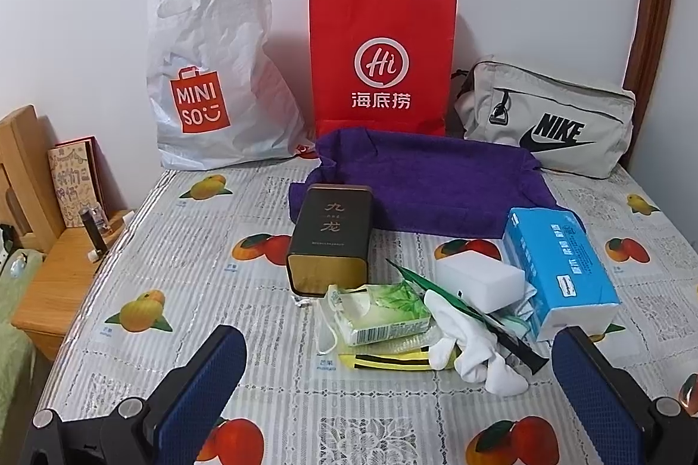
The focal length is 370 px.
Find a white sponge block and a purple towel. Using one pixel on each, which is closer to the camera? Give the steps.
White sponge block: at (479, 280), depth ≈ 31.9 cm
Purple towel: at (436, 180), depth ≈ 56.2 cm
Comparison: 31.9 < 56.2
Closer to the camera: white sponge block
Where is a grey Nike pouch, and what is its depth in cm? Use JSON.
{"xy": [547, 124], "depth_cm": 58.6}
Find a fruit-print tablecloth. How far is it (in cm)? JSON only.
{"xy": [359, 454], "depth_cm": 24.6}
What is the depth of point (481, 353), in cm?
26.6
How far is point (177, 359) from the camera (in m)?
0.288
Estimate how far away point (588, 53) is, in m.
0.682
